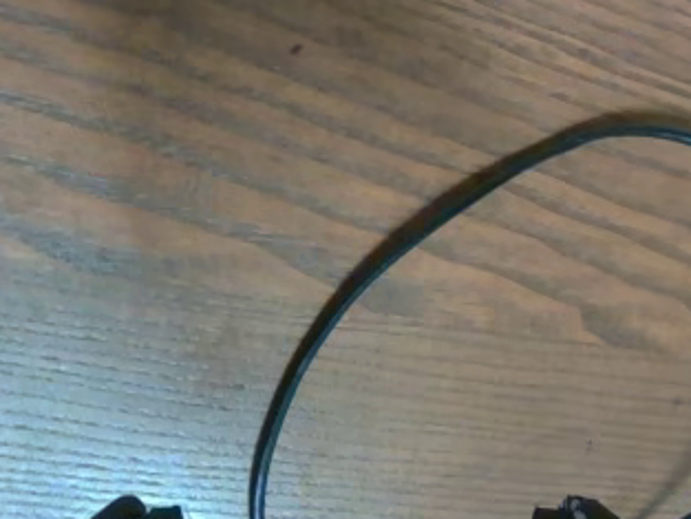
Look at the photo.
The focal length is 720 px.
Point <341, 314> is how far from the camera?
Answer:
0.218 m
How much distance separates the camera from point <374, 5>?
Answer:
0.212 m
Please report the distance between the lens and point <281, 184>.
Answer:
0.209 m
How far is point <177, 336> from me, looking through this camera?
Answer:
0.204 m
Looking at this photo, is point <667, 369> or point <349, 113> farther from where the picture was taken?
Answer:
point <667, 369>
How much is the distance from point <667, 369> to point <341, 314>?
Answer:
0.126 m
